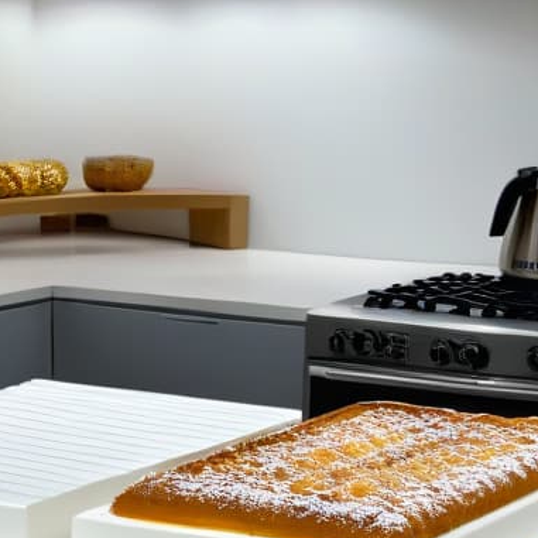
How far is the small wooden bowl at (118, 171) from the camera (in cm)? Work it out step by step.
Endpoints: (82, 173), (153, 173)
Physical size ~ 20.2 cm
Size in the image = 153 - 82 = 71 px
Focal length ~ 1630 px
Depth = focal length * physical size / size in the image = 1630 * 20.2 / 71 = 463.7 cm
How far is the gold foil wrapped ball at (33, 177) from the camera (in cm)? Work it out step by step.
Endpoints: (14, 177), (69, 175)
Physical size ~ 15.3 cm
Size in the image = sqrt((69 - 14)**2 + (177 - 175)**2) = 55 px
Depth = focal length * physical size / size in the image = 1630 * 15.3 / 55 = 453.4 cm
